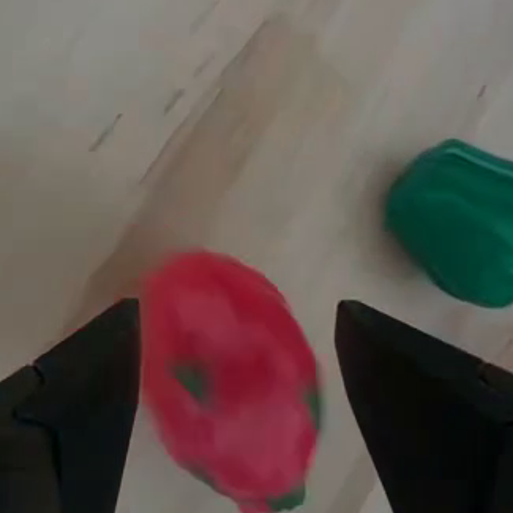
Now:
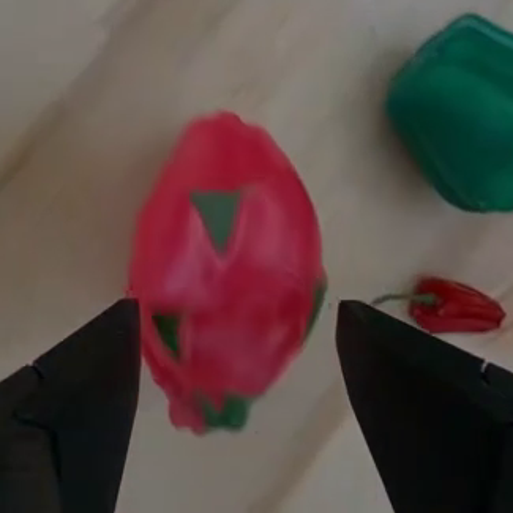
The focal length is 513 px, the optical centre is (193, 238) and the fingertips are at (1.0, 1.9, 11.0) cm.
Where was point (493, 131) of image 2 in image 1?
[482, 245]
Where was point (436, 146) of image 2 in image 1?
[432, 253]
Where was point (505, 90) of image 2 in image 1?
[489, 210]
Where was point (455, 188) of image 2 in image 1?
[450, 284]
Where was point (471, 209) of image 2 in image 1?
[465, 299]
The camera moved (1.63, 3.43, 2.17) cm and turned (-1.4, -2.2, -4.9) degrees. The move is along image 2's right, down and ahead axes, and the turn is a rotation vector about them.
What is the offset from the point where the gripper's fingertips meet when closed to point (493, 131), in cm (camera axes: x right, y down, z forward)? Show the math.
Same point in image 1: (482, 245)
Lens distortion: small
With the camera's turn undone = (482, 245) rotated by (1.4, 2.2, 4.9) degrees = (507, 259)
Parallax in y = 259 - 131 = 128 px
Pixels from centre = 259 - 238 = 21 px
Depth = (focal length * move down - pixels from centre * move ahead) / parallax = (513 * 3.43 - 21 * 2.17) / 128 = (1759.59 - 45.57) / 128 = 1714.02 / 128 = 13.4 cm
Right of the camera = (x - centre x) * depth / focal length = (493 - 193) * 13.4 / 513 = 7.8 cm
Down from the camera = (y - centre y) * depth / focal length = (131 - 238) * 13.4 / 513 = -2.8 cm
From the fingertips = (right, down, depth) - fingertips = (7.8, -2.8, 13.4) - (1.0, 1.9, 11.0) = (6.8, -4.7, 2.4) cm
Between the fingers? no
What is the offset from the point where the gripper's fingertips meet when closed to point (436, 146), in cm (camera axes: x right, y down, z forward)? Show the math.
Same point in image 1: (432, 253)
Lens distortion: small
With the camera's turn undone = (432, 253) rotated by (1.4, 2.2, 4.9) degrees = (454, 262)
Parallax in y = 262 - 146 = 116 px
Pixels from centre = 262 - 238 = 24 px
Depth = (focal length * move down - pixels from centre * move ahead) / parallax = (513 * 3.43 - 24 * 2.17) / 116 = (1759.59 - 52.08) / 116 = 1707.51 / 116 = 14.7 cm
Right of the camera = (x - centre x) * depth / focal length = (436 - 193) * 14.7 / 513 = 7.0 cm
Down from the camera = (y - centre y) * depth / focal length = (146 - 238) * 14.7 / 513 = -2.6 cm
From the fingertips = (right, down, depth) - fingertips = (7.0, -2.6, 14.7) - (1.0, 1.9, 11.0) = (6.0, -4.5, 3.7) cm
Between the fingers? no
